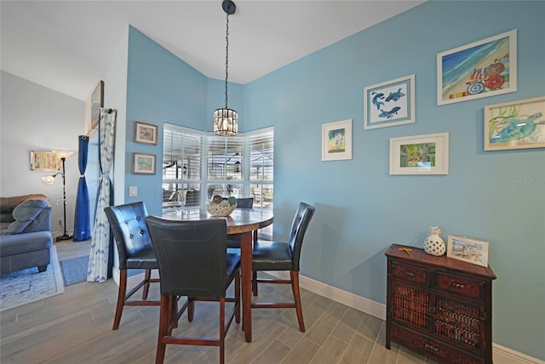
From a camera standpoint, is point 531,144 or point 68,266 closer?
point 531,144

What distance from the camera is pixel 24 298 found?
216 centimetres

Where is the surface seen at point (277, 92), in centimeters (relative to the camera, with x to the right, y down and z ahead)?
(7, -129, 294)

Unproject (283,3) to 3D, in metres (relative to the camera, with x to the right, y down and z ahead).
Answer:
(0.10, -1.67, 1.92)

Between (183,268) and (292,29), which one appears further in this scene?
(292,29)

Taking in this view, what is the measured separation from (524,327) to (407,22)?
256 centimetres

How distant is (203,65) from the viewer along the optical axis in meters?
3.01

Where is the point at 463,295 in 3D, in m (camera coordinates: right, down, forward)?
(1.24, 0.74, 1.33)

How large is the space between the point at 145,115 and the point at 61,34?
5.24ft

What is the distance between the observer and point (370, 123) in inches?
81.4

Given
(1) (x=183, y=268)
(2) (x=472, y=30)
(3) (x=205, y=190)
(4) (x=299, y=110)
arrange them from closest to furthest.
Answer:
(1) (x=183, y=268), (2) (x=472, y=30), (4) (x=299, y=110), (3) (x=205, y=190)

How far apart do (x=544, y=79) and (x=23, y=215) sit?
5.71 m

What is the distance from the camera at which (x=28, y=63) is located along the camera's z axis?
140 inches

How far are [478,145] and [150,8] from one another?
10.7 ft

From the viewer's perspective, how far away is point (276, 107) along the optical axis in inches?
116

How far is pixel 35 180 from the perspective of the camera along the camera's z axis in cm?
427

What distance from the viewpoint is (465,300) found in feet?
4.33

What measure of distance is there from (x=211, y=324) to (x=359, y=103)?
8.46ft

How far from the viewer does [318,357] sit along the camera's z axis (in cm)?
150

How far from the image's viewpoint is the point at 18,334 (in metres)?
1.65

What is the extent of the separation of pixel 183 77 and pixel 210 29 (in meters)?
0.89

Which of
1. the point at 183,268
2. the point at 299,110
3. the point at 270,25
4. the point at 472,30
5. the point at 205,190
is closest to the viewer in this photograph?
the point at 183,268

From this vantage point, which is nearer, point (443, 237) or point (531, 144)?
point (531, 144)
